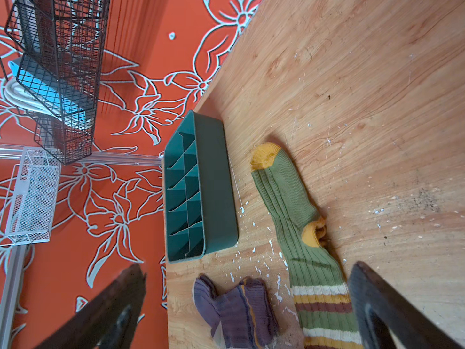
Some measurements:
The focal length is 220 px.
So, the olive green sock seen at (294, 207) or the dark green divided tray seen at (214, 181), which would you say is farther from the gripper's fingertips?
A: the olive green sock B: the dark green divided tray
B: the dark green divided tray
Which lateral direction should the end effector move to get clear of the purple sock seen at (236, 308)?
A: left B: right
B: right
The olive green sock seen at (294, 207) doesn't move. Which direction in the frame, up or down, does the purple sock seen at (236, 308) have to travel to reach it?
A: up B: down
A: up
